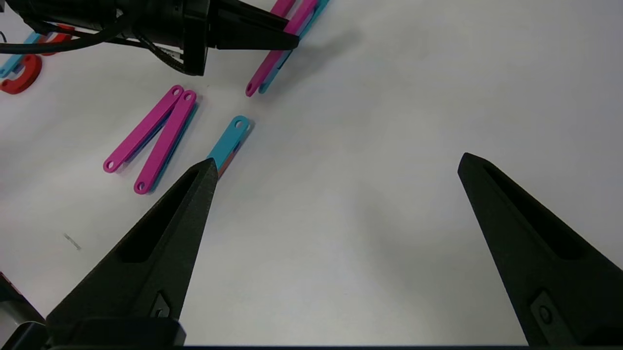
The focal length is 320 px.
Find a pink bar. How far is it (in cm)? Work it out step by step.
Position in the image: (176, 122)
Edge pixels: (139, 193), (192, 91)
Span in the image = sqrt((192 - 139)^2 + (193 - 91)^2) = 115 px
Physical span: about 12.8 cm
Distance from the camera = focal length * physical span / span in the image = 320 * 12.8 / 115 = 35.6 cm
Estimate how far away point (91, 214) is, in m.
0.356
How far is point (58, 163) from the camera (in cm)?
39.8
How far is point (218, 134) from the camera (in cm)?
34.7
